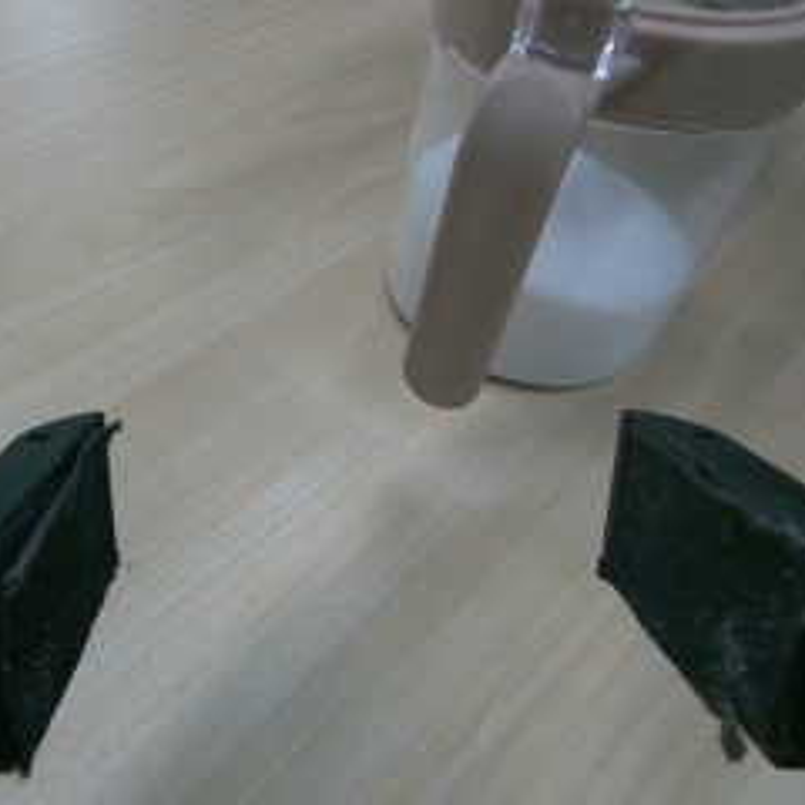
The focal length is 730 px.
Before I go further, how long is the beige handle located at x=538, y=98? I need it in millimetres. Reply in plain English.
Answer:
Around 67 mm long.
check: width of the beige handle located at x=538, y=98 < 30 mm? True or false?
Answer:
True
